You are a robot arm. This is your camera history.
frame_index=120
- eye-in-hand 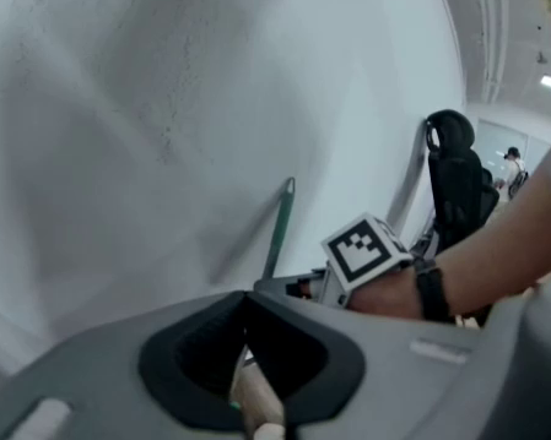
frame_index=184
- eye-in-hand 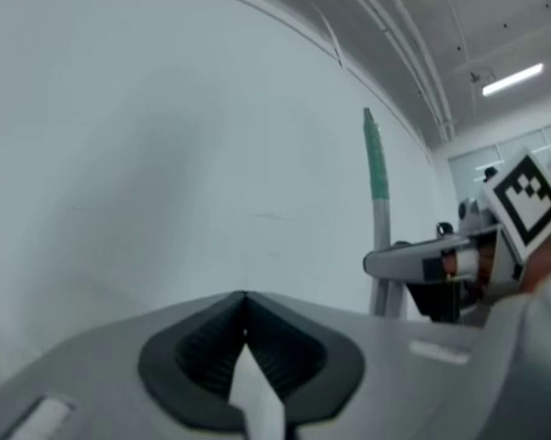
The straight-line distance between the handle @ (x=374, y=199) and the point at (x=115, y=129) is 16 inches.
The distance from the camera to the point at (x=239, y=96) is 16 inches.
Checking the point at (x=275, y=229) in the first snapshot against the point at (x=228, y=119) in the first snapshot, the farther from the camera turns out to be the point at (x=275, y=229) in the first snapshot.
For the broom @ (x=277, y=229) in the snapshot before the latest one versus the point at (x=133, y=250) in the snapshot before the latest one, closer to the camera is the point at (x=133, y=250) in the snapshot before the latest one.
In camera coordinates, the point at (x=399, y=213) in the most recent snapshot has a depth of 42 inches.
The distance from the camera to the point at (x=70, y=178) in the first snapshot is 4 inches.
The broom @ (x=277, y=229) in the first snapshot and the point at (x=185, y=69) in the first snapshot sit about 11 inches from each other.
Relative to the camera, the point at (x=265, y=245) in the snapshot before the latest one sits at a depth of 13 inches.
